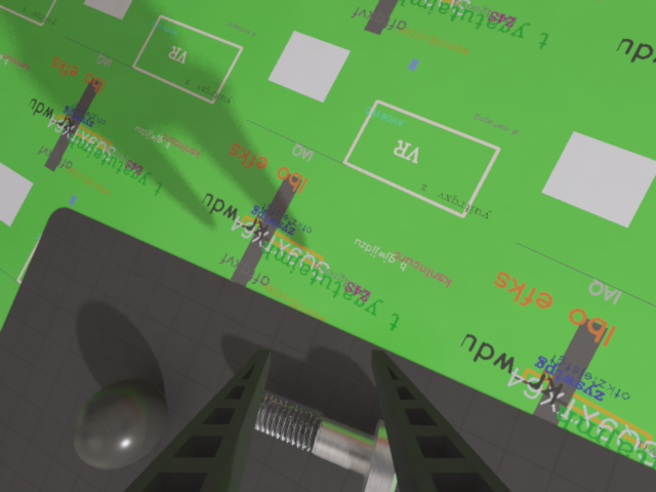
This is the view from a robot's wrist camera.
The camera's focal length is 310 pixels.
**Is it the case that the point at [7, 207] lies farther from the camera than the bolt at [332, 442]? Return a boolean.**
true

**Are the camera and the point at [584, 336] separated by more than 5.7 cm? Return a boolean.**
true

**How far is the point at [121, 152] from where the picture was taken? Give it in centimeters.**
20

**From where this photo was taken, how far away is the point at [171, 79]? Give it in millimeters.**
200

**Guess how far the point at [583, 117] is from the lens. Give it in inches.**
6

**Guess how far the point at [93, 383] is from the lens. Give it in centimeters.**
19

